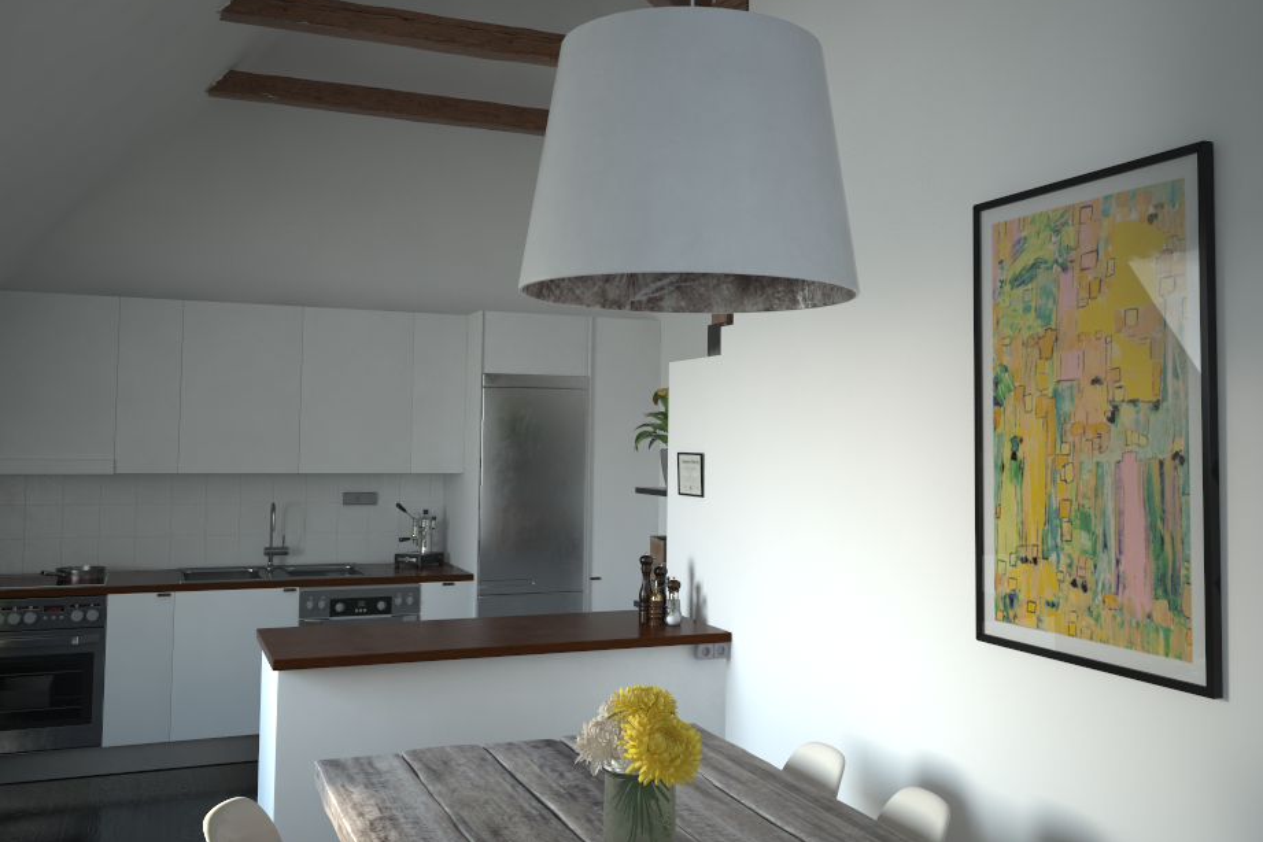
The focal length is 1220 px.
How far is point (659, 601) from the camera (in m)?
4.866
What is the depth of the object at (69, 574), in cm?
619.4
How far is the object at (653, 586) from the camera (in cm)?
497.8
